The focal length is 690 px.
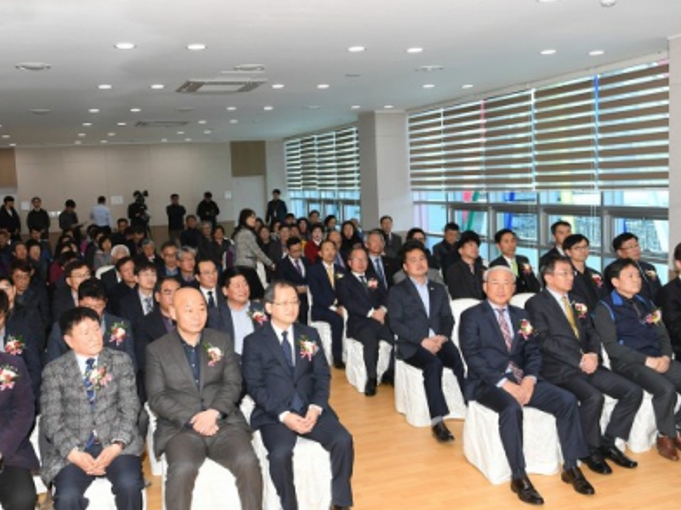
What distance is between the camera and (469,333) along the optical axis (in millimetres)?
4771

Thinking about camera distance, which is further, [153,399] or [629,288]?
[629,288]

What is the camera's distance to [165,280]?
5220mm

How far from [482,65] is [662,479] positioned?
5.30 meters

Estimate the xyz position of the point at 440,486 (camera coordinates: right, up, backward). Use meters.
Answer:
(0.64, -1.50, -4.54)

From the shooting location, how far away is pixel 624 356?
16.6 feet

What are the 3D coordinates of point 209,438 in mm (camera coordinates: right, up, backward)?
(-747, -1041, -3893)

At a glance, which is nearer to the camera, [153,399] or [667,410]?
[153,399]

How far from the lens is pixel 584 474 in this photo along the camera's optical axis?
4.68 meters

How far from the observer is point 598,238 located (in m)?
9.11

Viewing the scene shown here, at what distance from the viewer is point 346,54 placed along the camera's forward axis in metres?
7.13

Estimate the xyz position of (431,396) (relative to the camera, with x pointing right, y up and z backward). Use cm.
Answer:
(70, -109, -541)

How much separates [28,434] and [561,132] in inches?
314

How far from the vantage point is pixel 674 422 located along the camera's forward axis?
4.93 meters

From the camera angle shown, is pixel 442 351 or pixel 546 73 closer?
pixel 442 351

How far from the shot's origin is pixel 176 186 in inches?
834

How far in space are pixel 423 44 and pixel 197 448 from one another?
4.63 m

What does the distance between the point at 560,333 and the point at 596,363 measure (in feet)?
1.07

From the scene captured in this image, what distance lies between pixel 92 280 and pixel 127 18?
1.97 metres

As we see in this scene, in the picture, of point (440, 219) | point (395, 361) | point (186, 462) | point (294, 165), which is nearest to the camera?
point (186, 462)

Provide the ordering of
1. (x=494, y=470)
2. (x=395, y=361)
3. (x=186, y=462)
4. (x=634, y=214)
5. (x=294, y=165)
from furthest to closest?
(x=294, y=165) > (x=634, y=214) > (x=395, y=361) > (x=494, y=470) > (x=186, y=462)

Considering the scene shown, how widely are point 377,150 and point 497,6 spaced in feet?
26.1

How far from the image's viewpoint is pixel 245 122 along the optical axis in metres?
14.5
